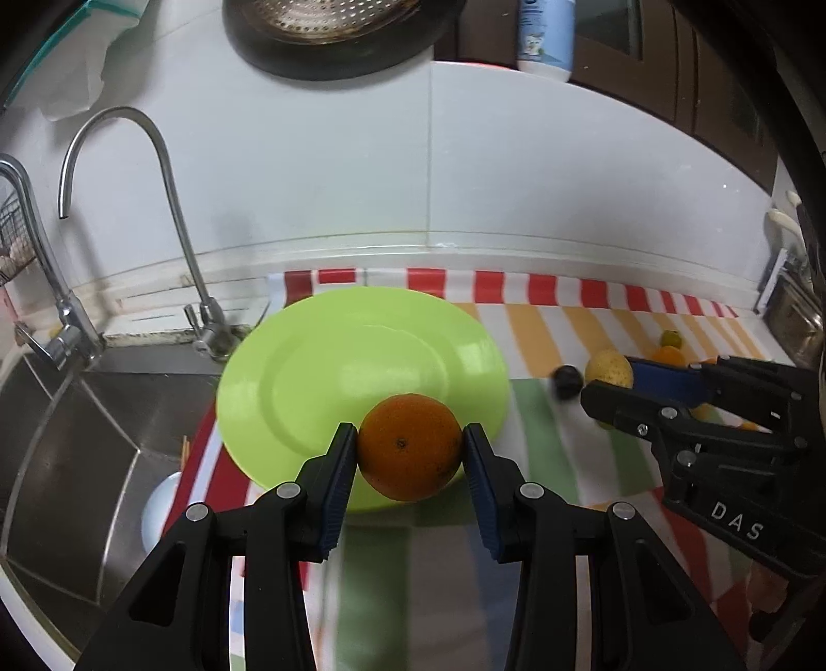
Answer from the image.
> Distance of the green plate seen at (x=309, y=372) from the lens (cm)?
approximately 24.7 centimeters
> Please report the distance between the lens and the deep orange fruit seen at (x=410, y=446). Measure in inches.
approximately 4.2 inches
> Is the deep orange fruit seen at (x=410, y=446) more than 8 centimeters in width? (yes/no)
no
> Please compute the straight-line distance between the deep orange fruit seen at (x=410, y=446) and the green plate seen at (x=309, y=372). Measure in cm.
approximately 16.4 centimeters
